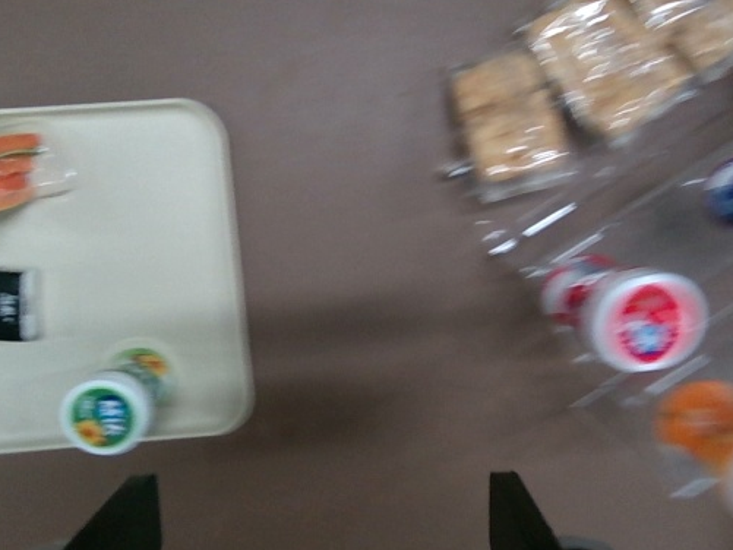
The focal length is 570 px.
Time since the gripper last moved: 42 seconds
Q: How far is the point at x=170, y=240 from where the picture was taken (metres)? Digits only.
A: 0.44
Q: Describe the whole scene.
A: A cream tray on the left of a brown surface holds a white-lidded container with a green label, a black and white item, and something orange in clear wrapping. On the right are clear-wrapped tan food items, a pink and white container, and an orange item around clear plastic. Two dark gripper fingers show at the bottom edge, and the right side is blurry.
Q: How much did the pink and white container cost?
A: Can't tell from the photo.
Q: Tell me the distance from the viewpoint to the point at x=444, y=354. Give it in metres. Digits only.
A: 0.47
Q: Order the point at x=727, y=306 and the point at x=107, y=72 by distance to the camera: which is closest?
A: point at x=107, y=72
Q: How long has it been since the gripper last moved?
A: It has been 42 seconds since the gripper last moved.
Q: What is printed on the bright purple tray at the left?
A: The tray is cream, not purple.
